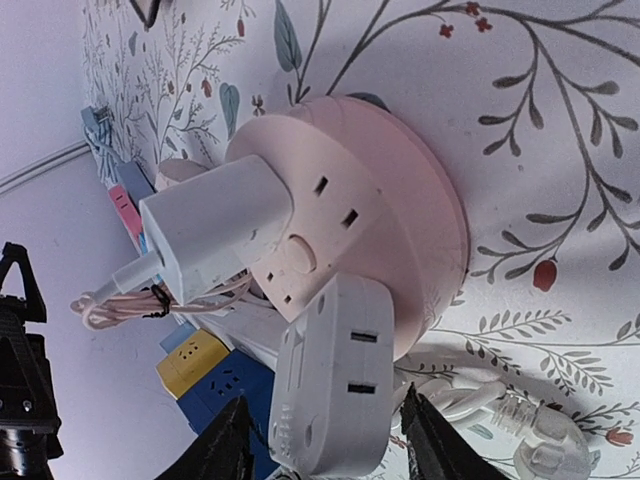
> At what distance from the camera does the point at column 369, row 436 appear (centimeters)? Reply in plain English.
About 6.7 centimetres.
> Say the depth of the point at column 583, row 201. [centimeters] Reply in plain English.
Its depth is about 6.9 centimetres.
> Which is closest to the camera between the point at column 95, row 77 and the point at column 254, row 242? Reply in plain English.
The nearer one is the point at column 254, row 242.
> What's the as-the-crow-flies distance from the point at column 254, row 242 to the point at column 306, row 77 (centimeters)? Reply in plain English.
Estimated: 6.5 centimetres.
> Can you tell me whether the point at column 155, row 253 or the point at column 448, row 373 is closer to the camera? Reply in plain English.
That's the point at column 155, row 253.
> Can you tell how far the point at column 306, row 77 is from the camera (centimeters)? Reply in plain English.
About 11.9 centimetres.
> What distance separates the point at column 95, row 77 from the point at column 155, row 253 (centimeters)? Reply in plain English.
Looks like 45.9 centimetres.
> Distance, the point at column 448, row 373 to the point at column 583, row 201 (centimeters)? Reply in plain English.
About 9.8 centimetres, straight-line.
